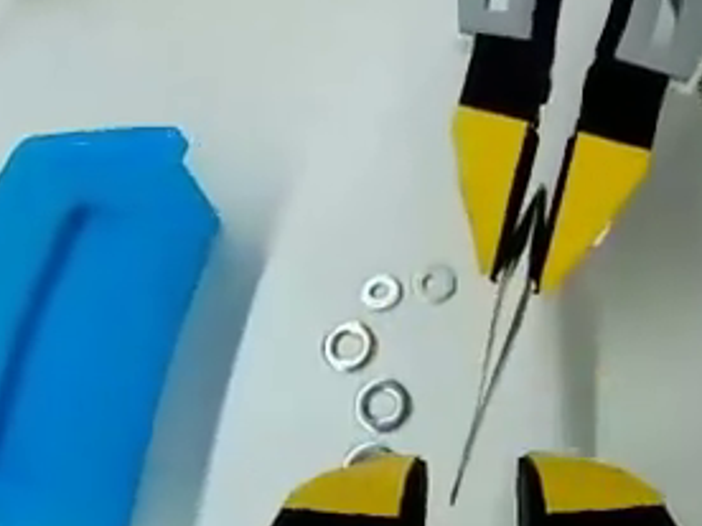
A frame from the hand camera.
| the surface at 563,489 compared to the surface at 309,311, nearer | the surface at 563,489 |
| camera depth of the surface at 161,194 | 24 cm |
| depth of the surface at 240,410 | 19 cm |
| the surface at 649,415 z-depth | 15 cm |
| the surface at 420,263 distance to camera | 20 cm |
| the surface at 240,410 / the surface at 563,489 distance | 13 cm |
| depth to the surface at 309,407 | 19 cm |
